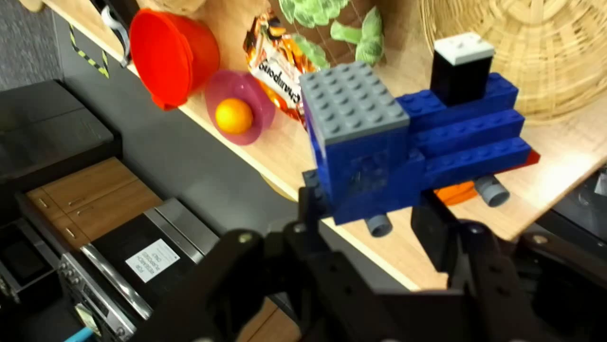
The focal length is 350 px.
* **distance from camera to the surface at 348,234 (centimeters):** 55.5
* **farther item, the surface at 114,25 vs the snack bag at 280,71:** surface at 114,25
* **distance between the surface at 124,325 and the purple bowl at 256,95 (centimeters):** 205.5
